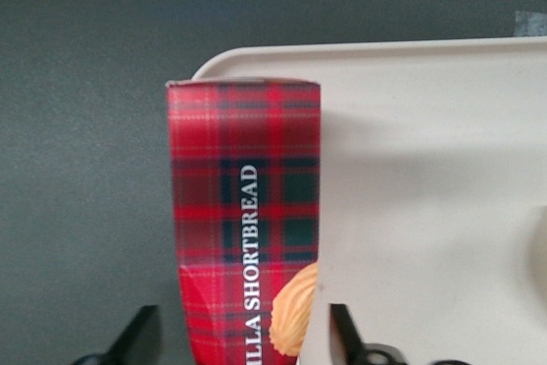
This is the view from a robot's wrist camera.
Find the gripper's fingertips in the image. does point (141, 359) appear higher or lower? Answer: Lower.
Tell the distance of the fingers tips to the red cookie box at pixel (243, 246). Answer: 7.3 centimeters.
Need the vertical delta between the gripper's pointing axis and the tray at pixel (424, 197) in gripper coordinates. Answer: Up 4.1 centimeters.
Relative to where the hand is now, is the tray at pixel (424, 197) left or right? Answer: Right.
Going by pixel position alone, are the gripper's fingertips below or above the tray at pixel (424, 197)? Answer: Below.
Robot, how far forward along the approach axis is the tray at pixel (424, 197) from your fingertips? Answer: 5.7 centimeters.
